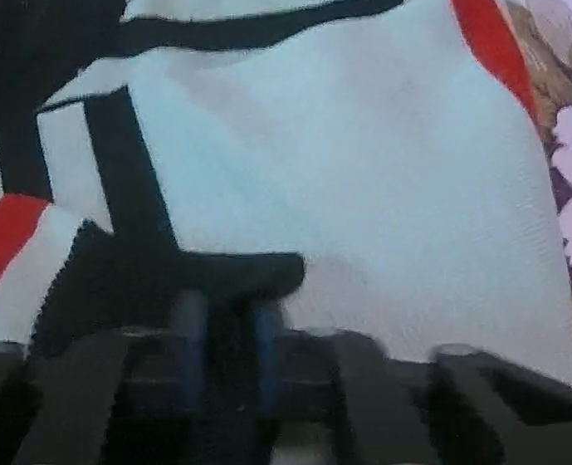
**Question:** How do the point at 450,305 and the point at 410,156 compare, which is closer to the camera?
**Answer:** Between the point at 410,156 and the point at 450,305, the nearer to the camera turns out to be the point at 450,305.

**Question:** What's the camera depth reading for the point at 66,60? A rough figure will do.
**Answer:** The range from the camera to the point at 66,60 is 24 cm.

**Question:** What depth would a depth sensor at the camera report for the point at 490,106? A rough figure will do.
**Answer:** The camera depth at the point at 490,106 is 19 cm.

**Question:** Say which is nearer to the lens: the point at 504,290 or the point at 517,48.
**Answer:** Comparing the point at 504,290 and the point at 517,48, the smaller distance from the camera belongs to the point at 504,290.

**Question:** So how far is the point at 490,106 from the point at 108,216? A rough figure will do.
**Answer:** distance from the point at 490,106 to the point at 108,216 is roughly 13 cm

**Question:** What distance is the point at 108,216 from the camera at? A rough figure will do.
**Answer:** The distance between the lens and the point at 108,216 is 19 cm.

